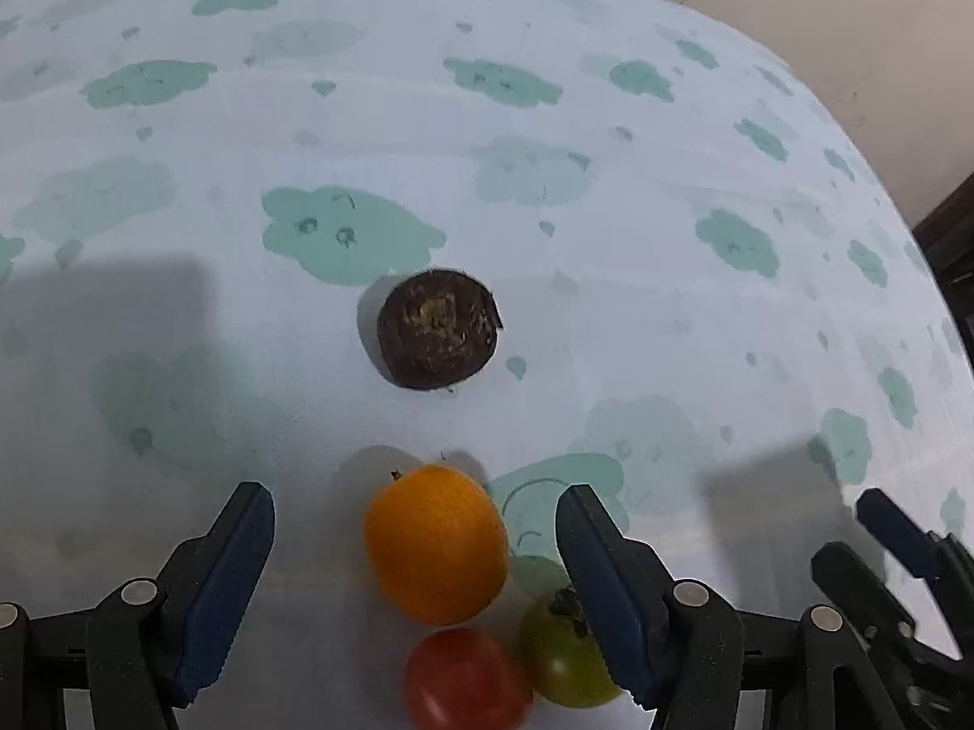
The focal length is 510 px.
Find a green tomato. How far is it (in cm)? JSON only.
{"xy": [559, 649], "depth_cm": 10.5}
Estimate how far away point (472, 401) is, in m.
0.161
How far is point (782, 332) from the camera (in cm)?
20.9
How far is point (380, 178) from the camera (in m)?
0.195
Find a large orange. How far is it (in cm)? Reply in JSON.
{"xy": [435, 534], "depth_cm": 11.2}
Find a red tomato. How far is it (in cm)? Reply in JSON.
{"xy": [467, 694], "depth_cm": 9.9}
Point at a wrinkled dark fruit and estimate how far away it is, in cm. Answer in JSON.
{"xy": [440, 322], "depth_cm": 14.6}
